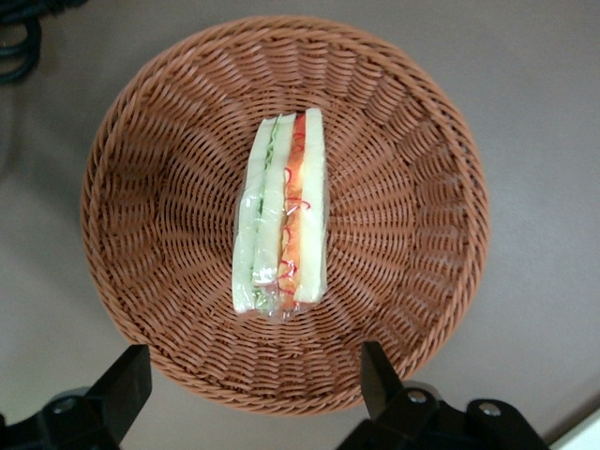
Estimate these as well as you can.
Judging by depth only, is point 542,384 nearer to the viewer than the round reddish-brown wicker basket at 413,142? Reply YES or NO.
NO
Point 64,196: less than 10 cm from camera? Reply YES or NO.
NO
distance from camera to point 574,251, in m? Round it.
It's roughly 0.31 m from the lens.
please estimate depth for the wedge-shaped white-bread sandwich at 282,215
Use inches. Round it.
Approximately 8 in.
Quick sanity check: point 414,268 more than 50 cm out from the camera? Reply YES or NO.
NO
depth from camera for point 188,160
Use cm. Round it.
Approximately 29 cm.
